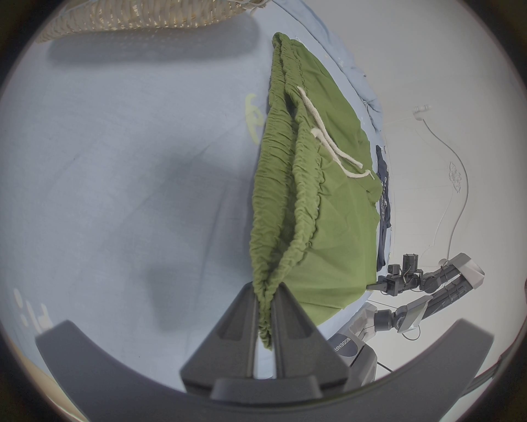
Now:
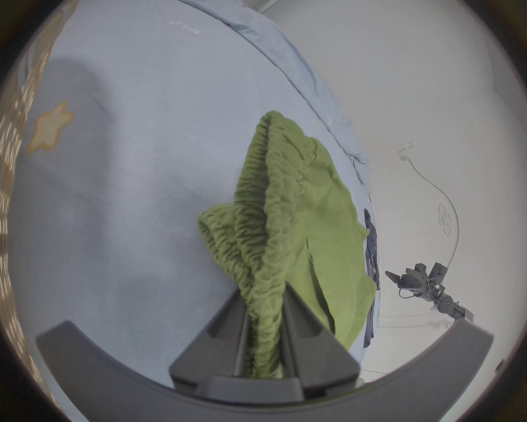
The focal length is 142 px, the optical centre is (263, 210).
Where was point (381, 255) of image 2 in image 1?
[393, 203]
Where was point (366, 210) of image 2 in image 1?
[377, 146]
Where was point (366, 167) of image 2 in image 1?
[380, 115]
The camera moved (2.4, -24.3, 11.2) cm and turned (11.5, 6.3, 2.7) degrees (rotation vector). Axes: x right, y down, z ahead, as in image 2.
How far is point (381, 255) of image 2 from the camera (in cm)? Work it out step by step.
In image 1: (393, 203)
Lens distortion: too large to triangulate
Depth by eye ≈ 80.7 cm
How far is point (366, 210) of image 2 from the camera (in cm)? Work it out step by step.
In image 1: (377, 146)
Lens distortion: too large to triangulate
Depth by eye ≈ 62.1 cm
